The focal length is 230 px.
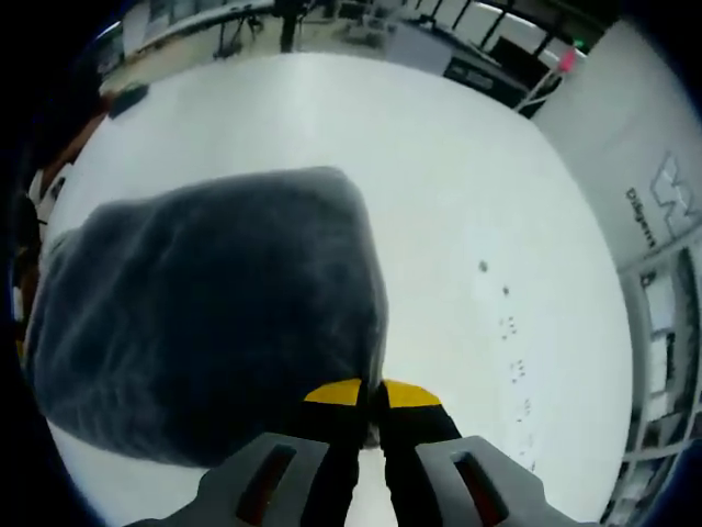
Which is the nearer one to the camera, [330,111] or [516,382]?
[516,382]

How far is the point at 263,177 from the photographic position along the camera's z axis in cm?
15.7

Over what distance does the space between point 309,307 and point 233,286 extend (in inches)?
1.92

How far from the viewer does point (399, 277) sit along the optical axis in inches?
6.54

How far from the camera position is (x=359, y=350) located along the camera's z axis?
0.128 metres

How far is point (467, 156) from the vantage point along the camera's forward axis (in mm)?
254

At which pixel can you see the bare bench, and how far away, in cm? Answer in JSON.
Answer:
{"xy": [494, 221], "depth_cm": 22.0}

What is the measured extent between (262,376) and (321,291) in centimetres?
6.1

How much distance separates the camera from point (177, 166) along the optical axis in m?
0.150

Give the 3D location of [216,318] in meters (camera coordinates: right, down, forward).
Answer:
(-0.086, 0.027, 0.114)

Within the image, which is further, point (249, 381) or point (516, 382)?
point (516, 382)

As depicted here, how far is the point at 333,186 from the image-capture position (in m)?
0.172

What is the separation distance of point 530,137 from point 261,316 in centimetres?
67.1

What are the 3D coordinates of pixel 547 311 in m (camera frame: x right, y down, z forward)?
(0.206, 0.043, 0.201)

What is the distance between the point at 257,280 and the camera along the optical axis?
128 millimetres

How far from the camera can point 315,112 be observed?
0.213 metres

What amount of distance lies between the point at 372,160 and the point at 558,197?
1.298ft

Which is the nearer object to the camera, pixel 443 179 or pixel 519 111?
pixel 443 179
